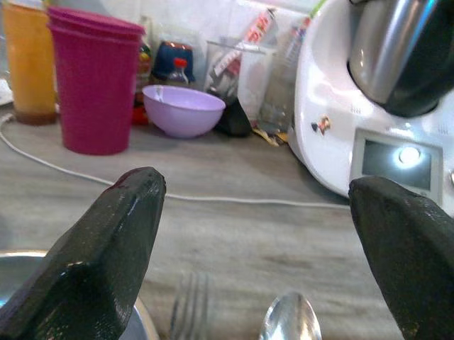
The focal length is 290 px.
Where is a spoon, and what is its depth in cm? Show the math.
Location: (291, 319)
Edge pixels: (264, 315), (316, 315)
Size in the image = 316 − 264 = 52 px
True size ≈ 3.5 cm
Distance = focal length × true size / size in the image = 290 × 3.5 / 52 = 19.5 cm
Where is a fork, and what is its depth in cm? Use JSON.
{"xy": [188, 312], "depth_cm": 19.3}
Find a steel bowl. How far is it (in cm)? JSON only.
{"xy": [14, 265], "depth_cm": 17.1}
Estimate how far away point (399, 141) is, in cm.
40.1
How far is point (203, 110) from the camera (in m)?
0.451
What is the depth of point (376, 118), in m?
0.413
